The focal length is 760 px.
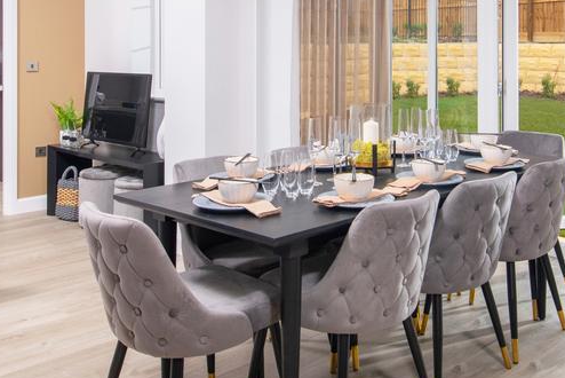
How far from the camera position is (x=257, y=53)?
204 inches

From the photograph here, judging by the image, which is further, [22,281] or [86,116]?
[86,116]

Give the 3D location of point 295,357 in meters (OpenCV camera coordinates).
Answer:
(0.04, 0.52, 2.39)

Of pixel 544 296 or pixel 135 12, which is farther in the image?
pixel 135 12

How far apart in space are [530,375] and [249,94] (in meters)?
2.80

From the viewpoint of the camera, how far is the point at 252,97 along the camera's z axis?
17.2 feet

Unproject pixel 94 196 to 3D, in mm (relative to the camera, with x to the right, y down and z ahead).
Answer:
(-1460, 55, 5984)

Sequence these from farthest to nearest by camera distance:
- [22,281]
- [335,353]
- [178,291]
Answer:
[22,281]
[335,353]
[178,291]

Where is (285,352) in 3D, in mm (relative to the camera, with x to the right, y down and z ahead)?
(10, 503, 2383)

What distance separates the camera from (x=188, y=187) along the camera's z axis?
3104 mm

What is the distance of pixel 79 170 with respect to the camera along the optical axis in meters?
6.64

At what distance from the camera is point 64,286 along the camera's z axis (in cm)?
449

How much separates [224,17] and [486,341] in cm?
277

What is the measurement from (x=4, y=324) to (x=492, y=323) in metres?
2.37

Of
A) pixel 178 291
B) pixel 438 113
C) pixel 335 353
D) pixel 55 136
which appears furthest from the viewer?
pixel 55 136

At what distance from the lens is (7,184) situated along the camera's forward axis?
6498mm

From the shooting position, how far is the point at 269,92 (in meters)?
5.31

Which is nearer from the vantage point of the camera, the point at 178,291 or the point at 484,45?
the point at 178,291

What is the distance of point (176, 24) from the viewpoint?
5201 mm

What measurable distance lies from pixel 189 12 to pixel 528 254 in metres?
2.85

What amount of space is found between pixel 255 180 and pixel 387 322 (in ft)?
2.73

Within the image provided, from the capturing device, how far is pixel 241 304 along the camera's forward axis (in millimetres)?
2489

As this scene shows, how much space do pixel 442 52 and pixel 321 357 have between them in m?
2.92
